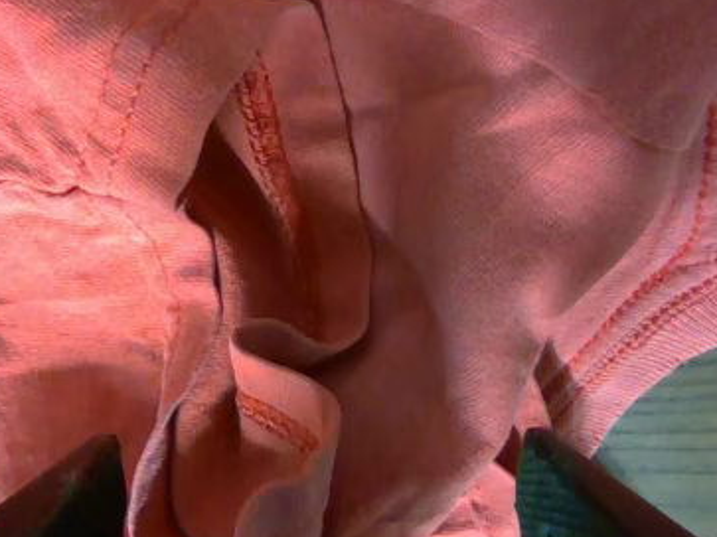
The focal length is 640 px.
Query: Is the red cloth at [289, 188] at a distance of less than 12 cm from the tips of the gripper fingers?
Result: yep
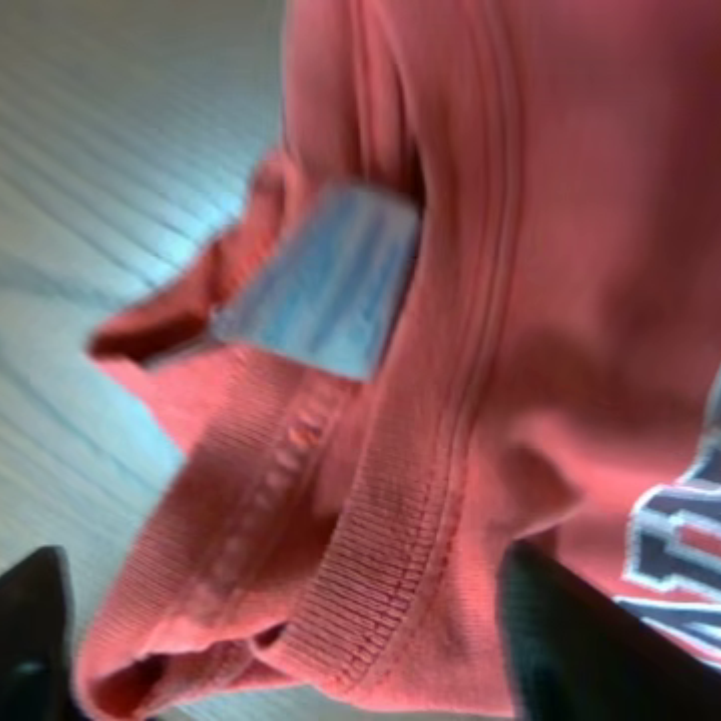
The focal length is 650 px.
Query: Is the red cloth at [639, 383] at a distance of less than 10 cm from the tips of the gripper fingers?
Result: yep
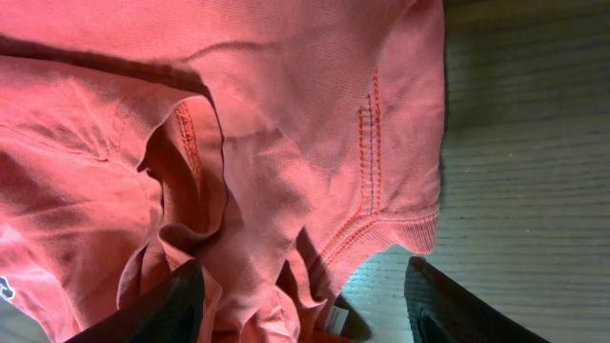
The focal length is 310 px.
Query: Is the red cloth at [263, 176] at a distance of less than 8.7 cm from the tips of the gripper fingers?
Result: yep
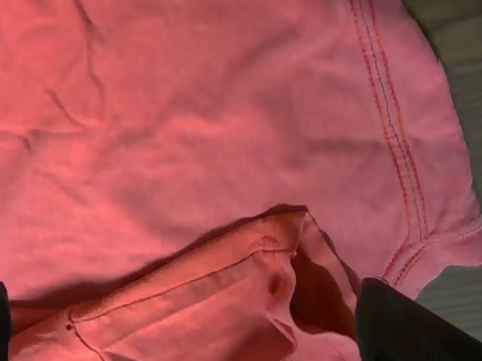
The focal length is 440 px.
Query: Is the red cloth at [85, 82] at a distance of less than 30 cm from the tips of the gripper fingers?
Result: yep
